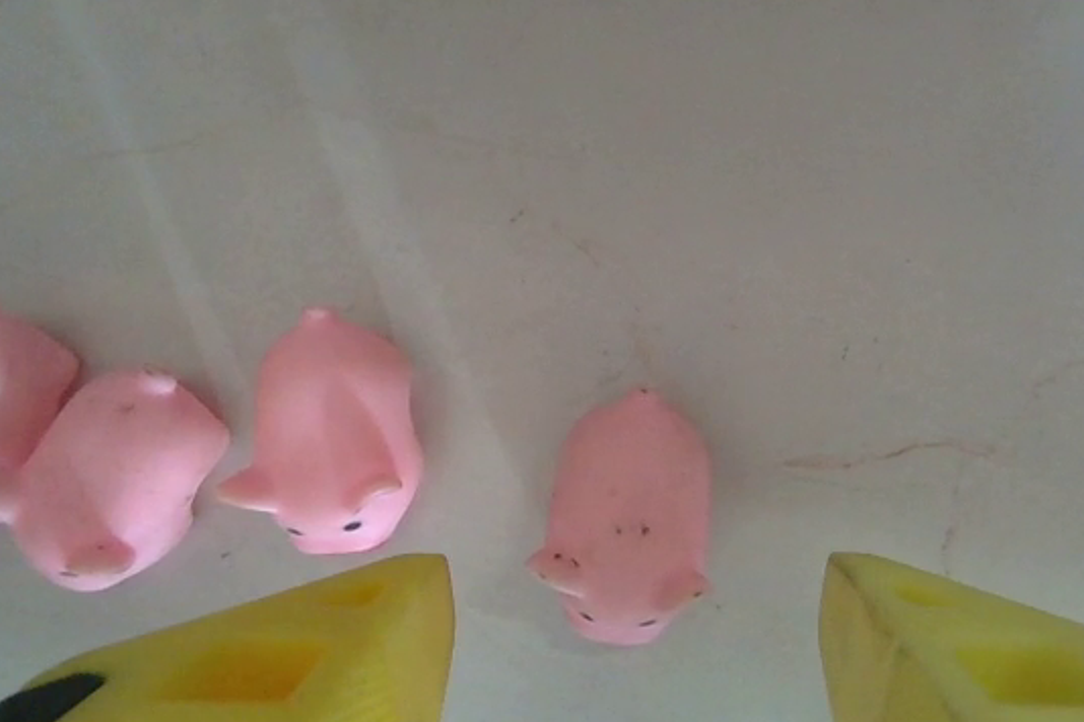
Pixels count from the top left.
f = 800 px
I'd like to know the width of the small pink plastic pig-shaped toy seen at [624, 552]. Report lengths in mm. It measures about 29 millimetres.
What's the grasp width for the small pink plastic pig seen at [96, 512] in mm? It's about 32 millimetres across.
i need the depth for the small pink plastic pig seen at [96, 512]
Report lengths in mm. Maybe 148 millimetres.
